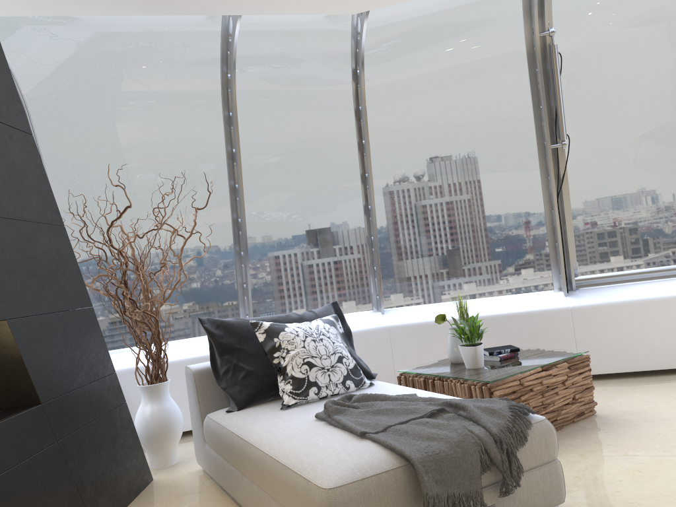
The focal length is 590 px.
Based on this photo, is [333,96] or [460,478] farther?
[333,96]

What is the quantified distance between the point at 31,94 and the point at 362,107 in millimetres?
2605

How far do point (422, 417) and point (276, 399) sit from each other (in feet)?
3.93

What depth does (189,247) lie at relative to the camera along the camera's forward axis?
508 centimetres

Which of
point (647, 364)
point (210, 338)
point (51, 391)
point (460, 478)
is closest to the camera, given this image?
point (460, 478)

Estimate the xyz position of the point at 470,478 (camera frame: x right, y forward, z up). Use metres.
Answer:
(0.51, 2.26, -0.87)

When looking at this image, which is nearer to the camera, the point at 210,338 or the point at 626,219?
the point at 210,338

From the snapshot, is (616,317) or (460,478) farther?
(616,317)

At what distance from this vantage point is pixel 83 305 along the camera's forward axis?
3141 mm

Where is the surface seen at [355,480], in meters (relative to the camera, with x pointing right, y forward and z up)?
(0.06, 2.15, -0.83)

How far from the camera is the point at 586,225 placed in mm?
5152

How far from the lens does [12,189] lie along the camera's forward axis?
263 cm

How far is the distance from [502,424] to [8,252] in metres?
2.24

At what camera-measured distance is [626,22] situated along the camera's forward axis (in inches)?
182

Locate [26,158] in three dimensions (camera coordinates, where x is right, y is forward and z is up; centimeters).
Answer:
(-148, 277, 45)

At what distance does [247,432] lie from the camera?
9.77ft

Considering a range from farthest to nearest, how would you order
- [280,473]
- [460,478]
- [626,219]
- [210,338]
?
[626,219], [210,338], [280,473], [460,478]

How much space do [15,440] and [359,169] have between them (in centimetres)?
371

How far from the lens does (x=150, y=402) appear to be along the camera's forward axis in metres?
3.98

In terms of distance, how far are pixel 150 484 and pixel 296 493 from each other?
1810mm

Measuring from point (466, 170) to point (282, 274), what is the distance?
1911mm

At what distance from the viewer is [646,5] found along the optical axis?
4.53 m

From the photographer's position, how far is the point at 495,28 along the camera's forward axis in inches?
188
